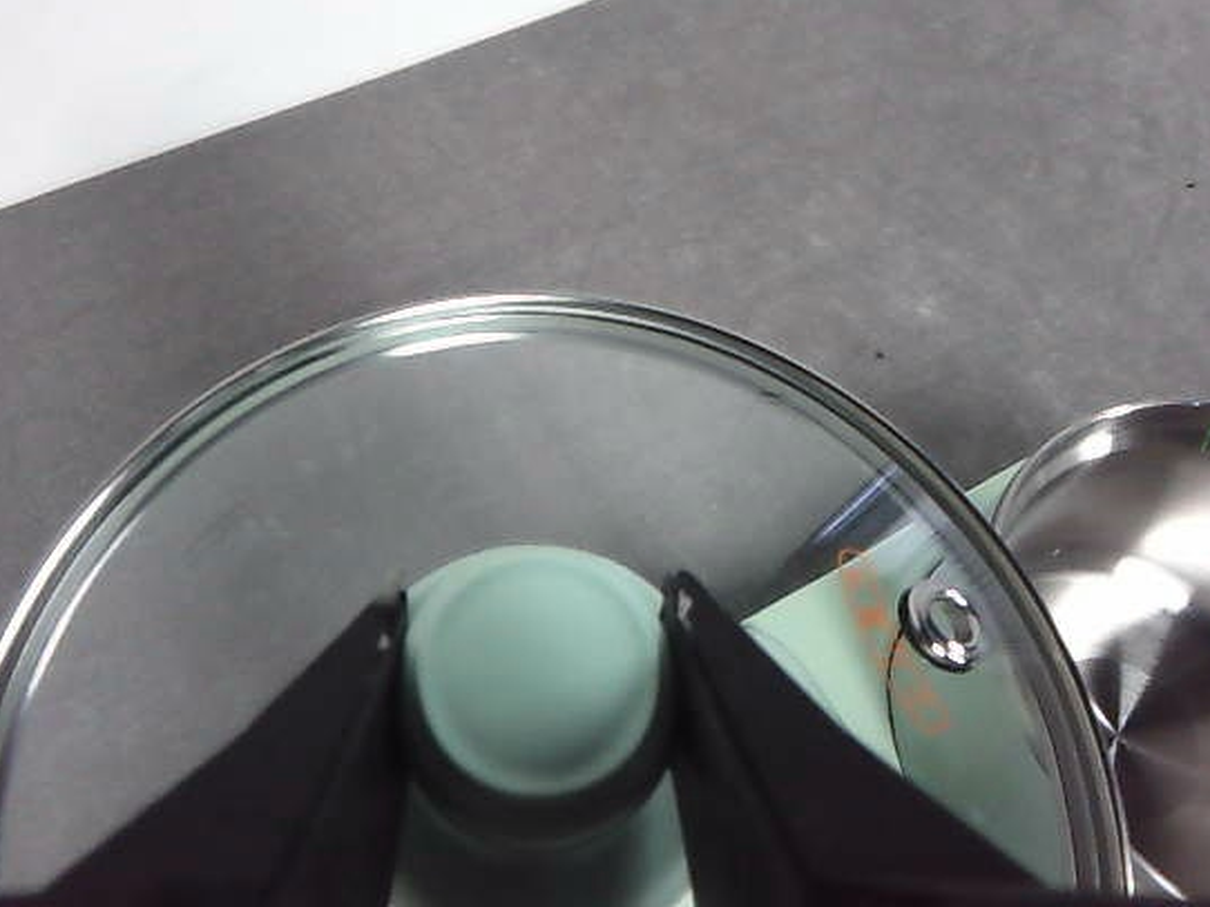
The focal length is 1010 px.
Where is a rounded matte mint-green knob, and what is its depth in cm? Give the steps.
Pixel: (536, 715)
Edge pixels: (535, 546), (535, 841)
Size in the image = 841 - 546 = 295 px
Physical size ≈ 2.9 cm
Depth = focal length * physical size / size in the image = 1010 * 2.9 / 295 = 9.9 cm
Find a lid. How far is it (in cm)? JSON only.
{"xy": [402, 443], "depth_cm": 16.8}
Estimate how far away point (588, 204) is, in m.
0.53
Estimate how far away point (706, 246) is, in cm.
52.0
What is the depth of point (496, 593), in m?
0.11
